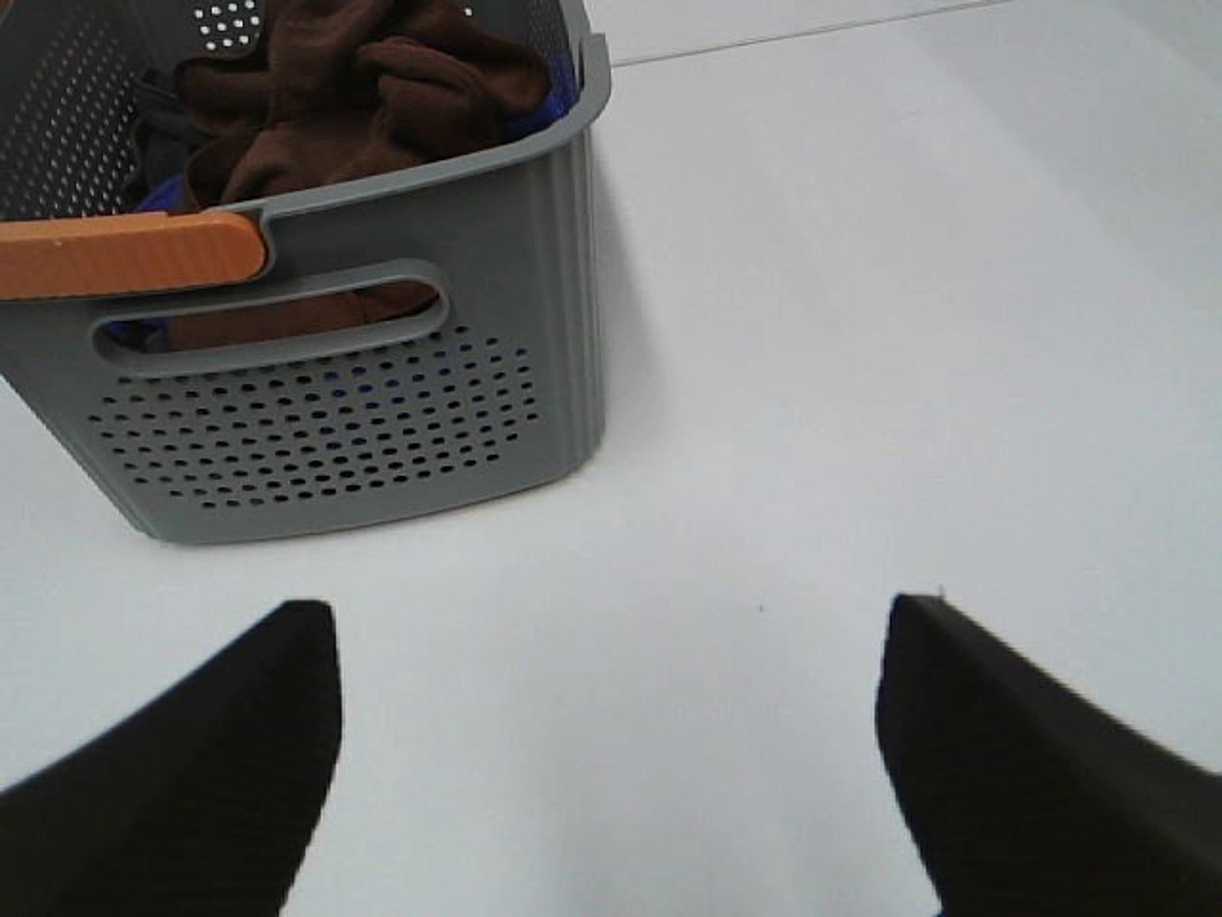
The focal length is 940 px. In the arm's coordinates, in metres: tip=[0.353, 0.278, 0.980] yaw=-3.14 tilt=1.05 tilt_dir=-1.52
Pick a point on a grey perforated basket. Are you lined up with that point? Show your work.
Grey perforated basket: at (346, 409)
Where the gripper would land, going straight down: below the picture
Offset right in the picture: about -0.111 m
Offset up in the picture: about 0.181 m
Picture right, in the arm's axes = (cos(yaw), sin(yaw)) = (cos(-3.14), sin(-3.14)) = (-1.000, -0.002)
Picture up, in the arm's axes = (-sin(yaw), cos(yaw)) = (0.002, -1.000)
Move = offset right * picture right + offset up * picture up = -0.111 * (-1.000, -0.002) + 0.181 * (0.002, -1.000) = (0.111, -0.181) m
New position = tip + move = (0.353, 0.278) + (0.111, -0.181) = (0.464, 0.097) m
Distance to move = sqrt(0.111^2 + (-0.181)^2) = 0.212 m
Lined up (within 0.02 m)? 0.212 >= 0.02, so no
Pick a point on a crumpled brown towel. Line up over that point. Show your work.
Crumpled brown towel: at (365, 106)
Where the gripper would land, going straight down: below the picture
Offset right in the picture: about -0.124 m
Offset up in the picture: about 0.351 m
Picture right, in the arm's axes = (cos(yaw), sin(yaw)) = (cos(-3.14), sin(-3.14)) = (-1.000, -0.002)
Picture up, in the arm's axes = (-sin(yaw), cos(yaw)) = (0.002, -1.000)
Move = offset right * picture right + offset up * picture up = -0.124 * (-1.000, -0.002) + 0.351 * (0.002, -1.000) = (0.125, -0.351) m
New position = tip + move = (0.353, 0.278) + (0.125, -0.351) = (0.478, -0.073) m
Distance to move = sqrt(0.125^2 + (-0.351)^2) = 0.373 m
Lined up already (within 0.02 m)? 0.373 >= 0.02, so no
